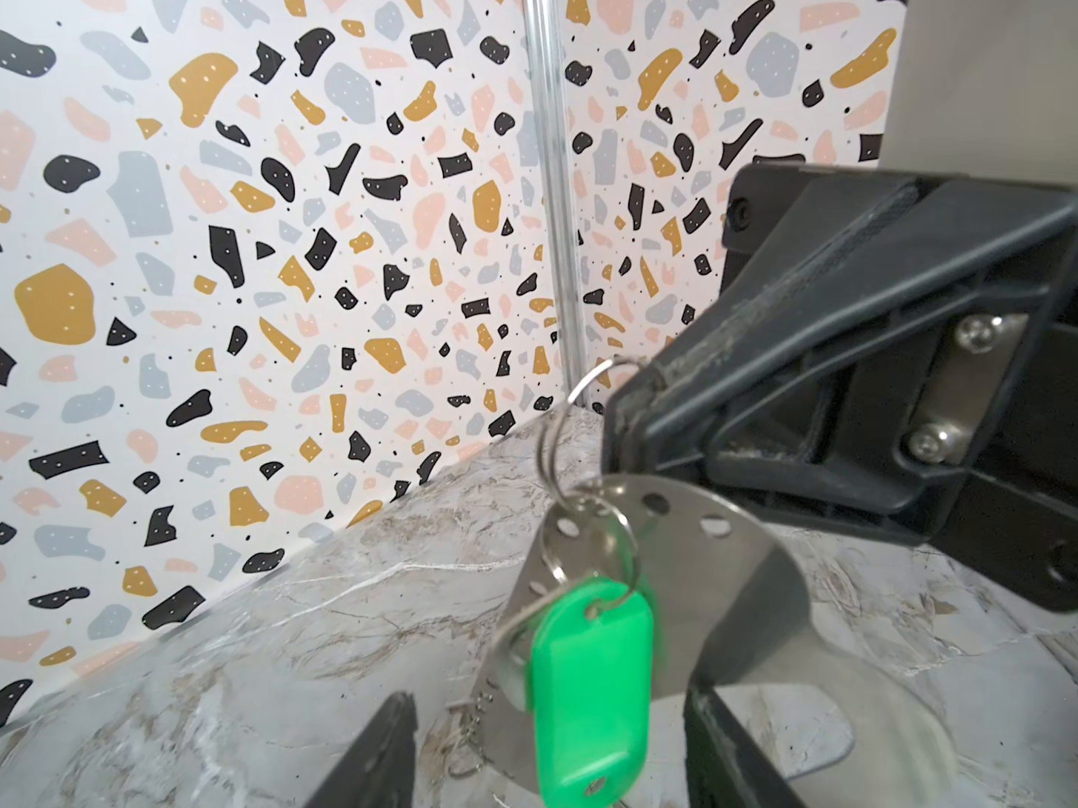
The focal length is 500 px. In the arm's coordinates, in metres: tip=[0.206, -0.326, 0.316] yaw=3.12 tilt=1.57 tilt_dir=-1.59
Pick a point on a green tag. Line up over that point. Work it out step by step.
Green tag: pixel (592, 656)
Going straight down, the gripper lands at: (541, 726)
Error right in the picture ≈ 0.010 m
Error up in the picture ≈ -0.008 m (measured in the arm's xy plane; from this camera angle, the point appears above the landing spot)
Picture right, in the arm's axes = (cos(yaw), sin(yaw)) = (cos(3.12), sin(3.12)) = (-1.000, 0.022)
Picture up, in the arm's axes = (-sin(yaw), cos(yaw)) = (-0.022, -1.000)
Move = error right × picture right + error up × picture up = 0.010 × (-1.000, 0.022) + (-0.008) × (-0.022, -1.000) = (-0.010, 0.008) m
Goal = tip + move = (0.206, -0.326) + (-0.010, 0.008) = (0.196, -0.318) m
Length of the move = √((-0.010)² + 0.008²) = 0.013 m
Lined up to begin with (within 0.02 m)? 0.013 < 0.02, so yes
